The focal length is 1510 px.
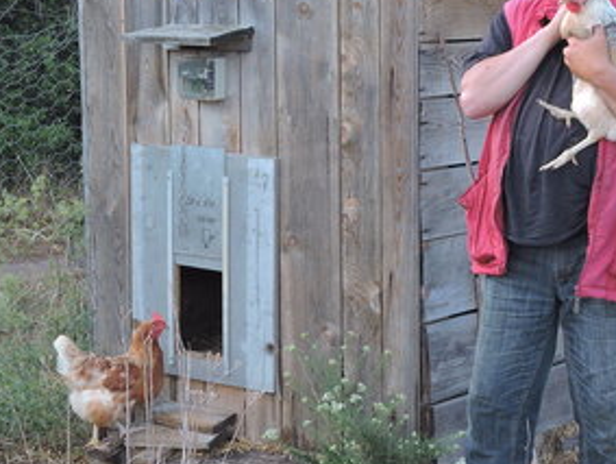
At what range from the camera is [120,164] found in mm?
6250

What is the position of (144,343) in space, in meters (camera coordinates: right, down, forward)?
(-0.63, 0.43, 5.87)

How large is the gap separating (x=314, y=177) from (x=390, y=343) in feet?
2.22

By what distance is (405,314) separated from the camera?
5.44m

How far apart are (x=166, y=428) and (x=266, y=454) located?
1.38 ft

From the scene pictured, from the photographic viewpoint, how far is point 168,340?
612cm

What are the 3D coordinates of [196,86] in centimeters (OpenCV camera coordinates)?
(-43, -57, 591)

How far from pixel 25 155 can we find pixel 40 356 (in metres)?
4.20

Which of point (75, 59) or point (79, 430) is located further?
point (75, 59)

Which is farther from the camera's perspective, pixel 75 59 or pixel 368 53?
pixel 75 59

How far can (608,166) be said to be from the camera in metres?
4.12

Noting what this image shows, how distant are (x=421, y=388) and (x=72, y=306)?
6.14 ft

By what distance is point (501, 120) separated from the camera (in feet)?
14.2

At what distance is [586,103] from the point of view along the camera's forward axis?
4.06 metres

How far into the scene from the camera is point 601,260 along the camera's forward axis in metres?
4.16

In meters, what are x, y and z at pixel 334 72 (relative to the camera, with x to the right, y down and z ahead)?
(0.10, -0.58, 5.50)

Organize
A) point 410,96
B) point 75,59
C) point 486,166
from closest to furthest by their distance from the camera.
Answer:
1. point 486,166
2. point 410,96
3. point 75,59

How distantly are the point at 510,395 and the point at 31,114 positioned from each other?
267 inches

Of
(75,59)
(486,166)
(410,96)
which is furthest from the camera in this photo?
(75,59)

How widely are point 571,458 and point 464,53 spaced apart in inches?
70.6

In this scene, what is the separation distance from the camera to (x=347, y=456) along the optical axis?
5218mm

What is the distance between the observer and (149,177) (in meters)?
6.14

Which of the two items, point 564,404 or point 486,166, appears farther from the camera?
point 564,404
